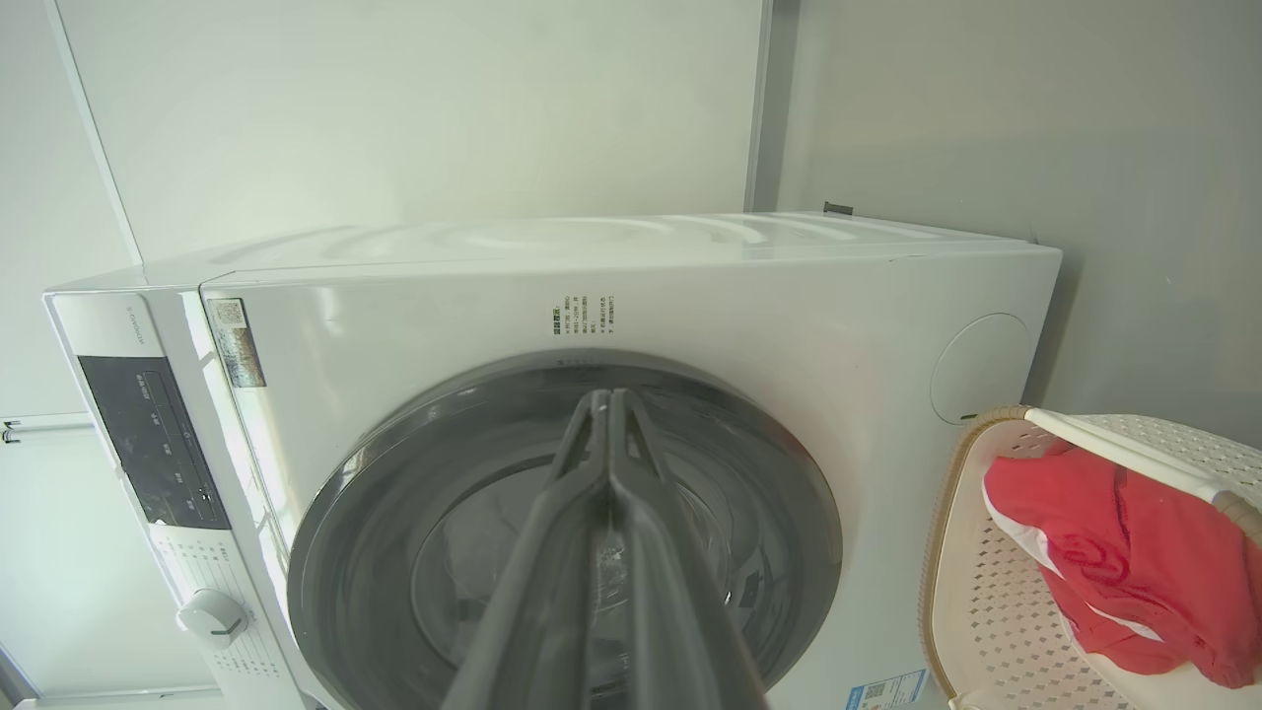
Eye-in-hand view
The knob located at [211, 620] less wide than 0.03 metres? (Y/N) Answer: N
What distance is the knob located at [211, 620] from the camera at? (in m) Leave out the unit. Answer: 0.464
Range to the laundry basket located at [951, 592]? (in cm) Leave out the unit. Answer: 46.1
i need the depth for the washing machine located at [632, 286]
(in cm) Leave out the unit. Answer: 38.9
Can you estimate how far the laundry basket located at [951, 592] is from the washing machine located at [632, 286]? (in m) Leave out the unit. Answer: 0.424
